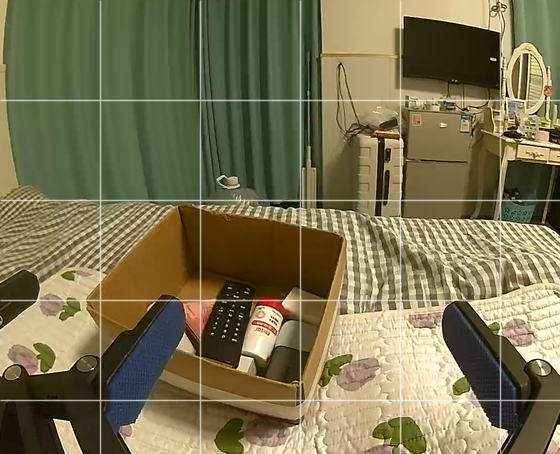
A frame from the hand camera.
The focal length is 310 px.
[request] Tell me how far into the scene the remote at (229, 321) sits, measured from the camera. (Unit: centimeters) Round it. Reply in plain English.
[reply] From the lens, the remote at (229, 321) is about 32 cm away.
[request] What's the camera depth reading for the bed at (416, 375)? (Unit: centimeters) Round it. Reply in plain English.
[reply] Measured from the camera, the bed at (416, 375) is 27 cm away.
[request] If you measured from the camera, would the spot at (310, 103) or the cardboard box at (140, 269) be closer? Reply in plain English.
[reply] In this photo, of the spot at (310, 103) and the cardboard box at (140, 269), the one closer to the camera is the cardboard box at (140, 269).
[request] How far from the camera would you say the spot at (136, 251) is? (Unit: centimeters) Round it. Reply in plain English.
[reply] The spot at (136, 251) lies at roughly 32 cm from the camera.
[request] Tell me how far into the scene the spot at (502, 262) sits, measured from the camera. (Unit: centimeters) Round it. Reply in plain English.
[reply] The z-distance from the camera to the spot at (502, 262) is 33 cm.
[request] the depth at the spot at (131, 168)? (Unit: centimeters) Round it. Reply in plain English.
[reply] The image puts the spot at (131, 168) at a depth of 145 cm.
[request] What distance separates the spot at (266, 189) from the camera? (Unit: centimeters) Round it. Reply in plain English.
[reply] From the lens, the spot at (266, 189) is about 236 cm away.
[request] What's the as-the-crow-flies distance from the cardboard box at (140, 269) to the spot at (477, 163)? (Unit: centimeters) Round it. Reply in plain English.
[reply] The Euclidean distance from the cardboard box at (140, 269) to the spot at (477, 163) measures 212 cm.
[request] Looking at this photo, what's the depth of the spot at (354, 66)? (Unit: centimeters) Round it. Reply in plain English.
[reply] The spot at (354, 66) has a depth from the camera of 182 cm.
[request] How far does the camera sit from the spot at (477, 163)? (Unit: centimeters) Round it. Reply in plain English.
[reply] Seen from the camera, the spot at (477, 163) lies at a depth of 176 cm.
